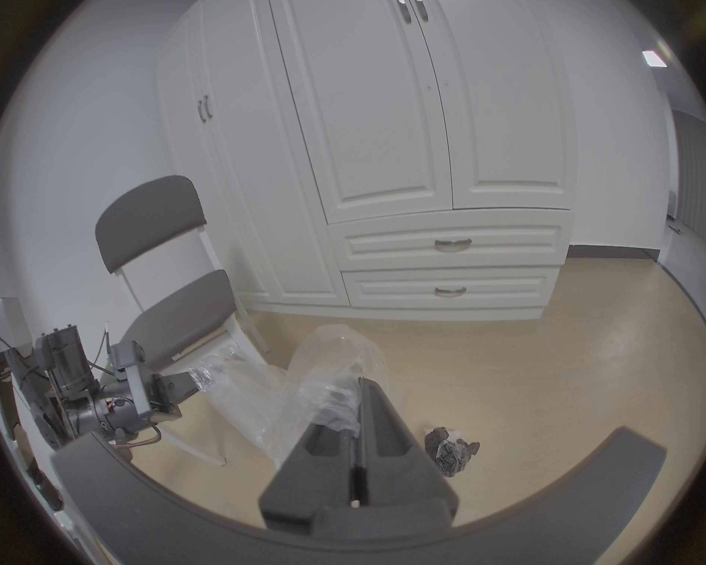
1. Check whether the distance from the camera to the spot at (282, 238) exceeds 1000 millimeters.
no
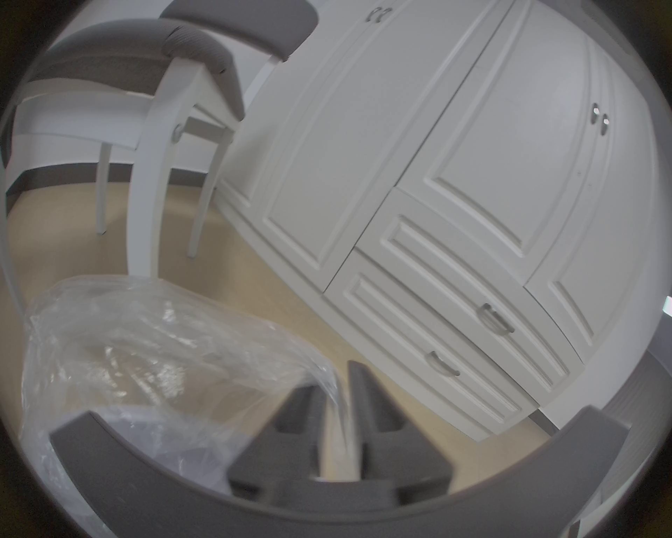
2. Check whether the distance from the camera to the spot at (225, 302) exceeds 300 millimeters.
yes
